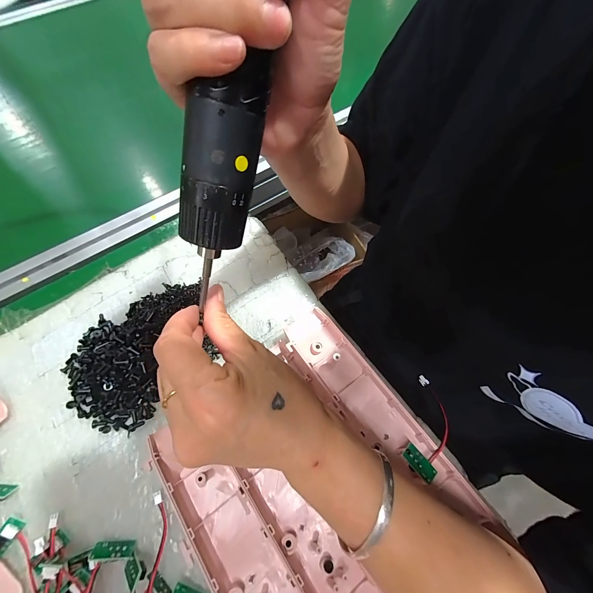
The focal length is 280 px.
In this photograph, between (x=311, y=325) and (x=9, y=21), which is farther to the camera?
(x=9, y=21)

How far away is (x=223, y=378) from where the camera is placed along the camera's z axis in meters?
0.13

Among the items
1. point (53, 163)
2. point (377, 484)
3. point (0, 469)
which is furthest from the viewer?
point (53, 163)

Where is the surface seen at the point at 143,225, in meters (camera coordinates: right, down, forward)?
(-0.206, -0.096, 0.372)

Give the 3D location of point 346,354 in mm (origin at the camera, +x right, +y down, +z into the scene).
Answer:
(52, 61, 287)

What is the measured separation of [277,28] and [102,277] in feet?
1.09

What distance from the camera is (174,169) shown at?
0.69 meters

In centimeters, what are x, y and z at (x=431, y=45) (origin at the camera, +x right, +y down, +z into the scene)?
(8.8, -16.3, 17.9)

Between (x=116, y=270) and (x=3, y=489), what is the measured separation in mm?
225

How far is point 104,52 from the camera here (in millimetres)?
552

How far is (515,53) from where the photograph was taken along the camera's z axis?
15.1cm

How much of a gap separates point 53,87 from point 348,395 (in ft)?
2.33

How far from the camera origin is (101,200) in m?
0.62

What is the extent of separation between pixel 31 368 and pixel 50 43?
0.64 m

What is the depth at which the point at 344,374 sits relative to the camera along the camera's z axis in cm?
28.1

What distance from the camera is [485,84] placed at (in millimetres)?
163

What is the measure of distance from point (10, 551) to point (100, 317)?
0.673 feet

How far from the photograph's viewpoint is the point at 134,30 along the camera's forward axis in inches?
23.57

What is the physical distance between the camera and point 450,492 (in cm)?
23.9

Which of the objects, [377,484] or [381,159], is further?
[381,159]

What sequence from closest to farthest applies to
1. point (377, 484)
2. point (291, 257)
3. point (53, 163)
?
1. point (377, 484)
2. point (53, 163)
3. point (291, 257)

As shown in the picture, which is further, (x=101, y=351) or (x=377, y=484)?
(x=101, y=351)

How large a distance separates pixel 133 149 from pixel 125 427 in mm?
613
